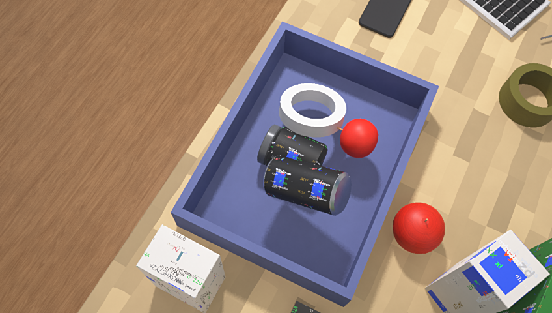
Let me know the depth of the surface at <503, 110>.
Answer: 99.8 cm.
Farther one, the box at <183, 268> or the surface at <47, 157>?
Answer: The surface at <47, 157>.
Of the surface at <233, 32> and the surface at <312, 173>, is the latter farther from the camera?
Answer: Nope.
